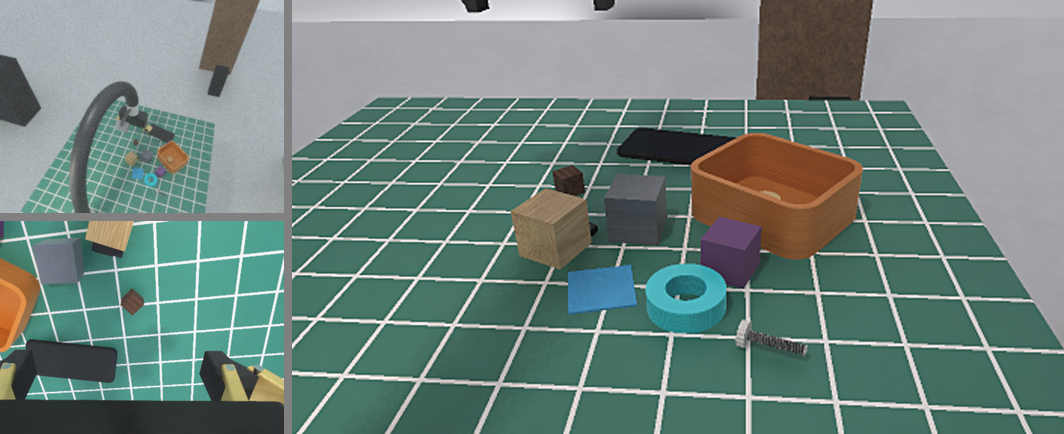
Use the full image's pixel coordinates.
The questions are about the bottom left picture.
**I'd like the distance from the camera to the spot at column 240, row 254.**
30.3 cm

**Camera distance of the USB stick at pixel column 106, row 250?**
27.8 cm

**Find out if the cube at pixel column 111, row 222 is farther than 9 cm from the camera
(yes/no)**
Yes

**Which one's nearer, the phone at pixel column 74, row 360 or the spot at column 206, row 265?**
The spot at column 206, row 265

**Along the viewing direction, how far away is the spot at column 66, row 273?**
25.3 cm

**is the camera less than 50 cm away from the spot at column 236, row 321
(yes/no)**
Yes

